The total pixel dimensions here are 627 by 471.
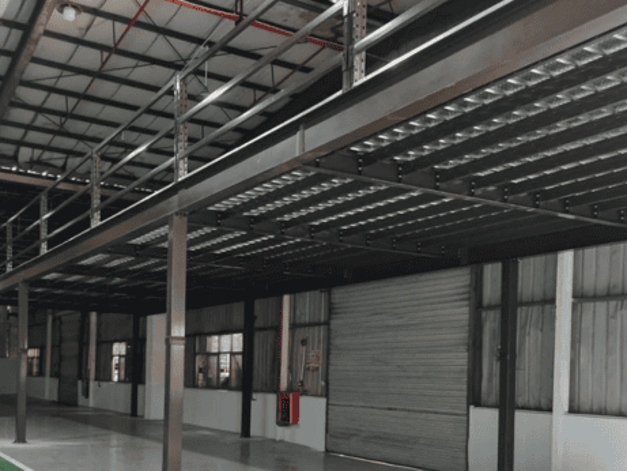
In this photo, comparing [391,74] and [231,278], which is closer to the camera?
[391,74]

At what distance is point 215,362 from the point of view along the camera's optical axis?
2487 centimetres

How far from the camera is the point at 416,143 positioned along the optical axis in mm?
7702

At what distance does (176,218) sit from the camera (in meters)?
10.5

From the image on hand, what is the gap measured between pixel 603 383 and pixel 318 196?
6309 mm

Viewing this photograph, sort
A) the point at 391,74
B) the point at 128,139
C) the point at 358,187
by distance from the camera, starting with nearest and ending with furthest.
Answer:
the point at 391,74 < the point at 358,187 < the point at 128,139

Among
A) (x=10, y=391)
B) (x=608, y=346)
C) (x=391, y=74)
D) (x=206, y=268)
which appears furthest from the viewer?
(x=10, y=391)

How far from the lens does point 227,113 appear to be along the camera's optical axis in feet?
74.9

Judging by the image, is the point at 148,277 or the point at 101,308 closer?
the point at 148,277

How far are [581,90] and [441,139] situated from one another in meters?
1.55

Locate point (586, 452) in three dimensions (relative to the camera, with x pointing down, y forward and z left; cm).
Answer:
(358, 1245, -451)

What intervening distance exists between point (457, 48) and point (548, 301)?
8898mm

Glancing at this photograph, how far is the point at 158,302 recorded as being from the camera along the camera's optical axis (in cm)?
2405

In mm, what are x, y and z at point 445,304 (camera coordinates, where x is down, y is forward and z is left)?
(1440, 15650, -2759)

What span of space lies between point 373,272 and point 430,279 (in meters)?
1.73

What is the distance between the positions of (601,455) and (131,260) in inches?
377

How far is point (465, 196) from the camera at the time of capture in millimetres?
8980

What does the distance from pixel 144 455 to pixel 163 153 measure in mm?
12005

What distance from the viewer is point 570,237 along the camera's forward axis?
11.4 m

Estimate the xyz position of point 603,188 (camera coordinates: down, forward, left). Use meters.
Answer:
(-0.57, 9.13, -3.50)

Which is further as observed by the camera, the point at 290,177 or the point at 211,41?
the point at 211,41

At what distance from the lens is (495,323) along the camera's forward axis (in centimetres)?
1454

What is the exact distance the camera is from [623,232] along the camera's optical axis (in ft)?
35.2
